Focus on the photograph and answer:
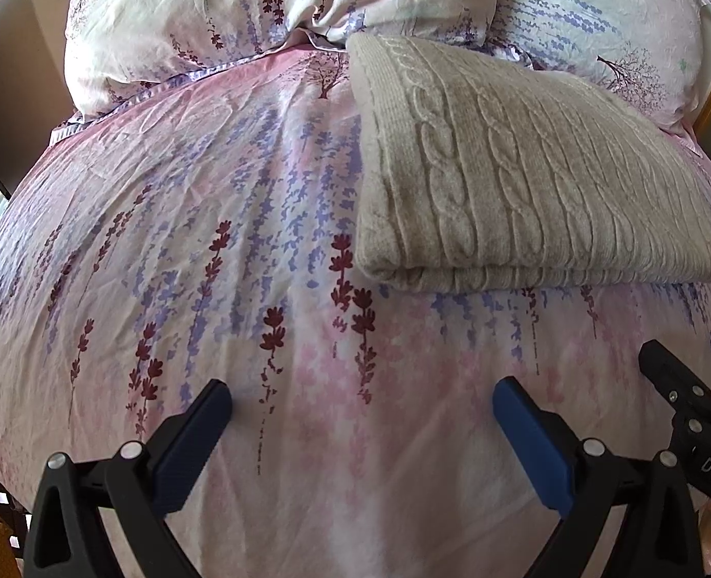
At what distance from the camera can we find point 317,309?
123mm

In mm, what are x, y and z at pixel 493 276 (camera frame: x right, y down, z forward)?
(56, -5, 120)

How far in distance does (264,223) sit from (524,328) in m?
0.13

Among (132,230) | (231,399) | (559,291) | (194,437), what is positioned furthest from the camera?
(132,230)

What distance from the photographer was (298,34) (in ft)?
0.78

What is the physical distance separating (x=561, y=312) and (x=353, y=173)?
12.5 centimetres

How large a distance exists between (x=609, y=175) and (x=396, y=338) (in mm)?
135

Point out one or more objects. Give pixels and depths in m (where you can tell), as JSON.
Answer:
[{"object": "pink floral sheet", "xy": [186, 269], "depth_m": 0.139}, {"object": "beige cable-knit sweater", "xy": [529, 187]}]

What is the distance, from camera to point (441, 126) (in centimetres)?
10.7

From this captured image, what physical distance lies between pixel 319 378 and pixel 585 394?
0.11 m

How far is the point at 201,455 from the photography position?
0.262 feet

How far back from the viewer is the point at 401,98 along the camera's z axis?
4.41 inches

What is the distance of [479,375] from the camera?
110 mm

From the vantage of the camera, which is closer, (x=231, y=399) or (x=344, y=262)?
(x=231, y=399)

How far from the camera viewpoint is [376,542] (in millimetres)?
81

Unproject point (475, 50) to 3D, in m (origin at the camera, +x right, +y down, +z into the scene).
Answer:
(0.123, -0.251, 0.241)

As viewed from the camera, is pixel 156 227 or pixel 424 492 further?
pixel 156 227

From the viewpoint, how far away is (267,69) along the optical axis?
251 mm
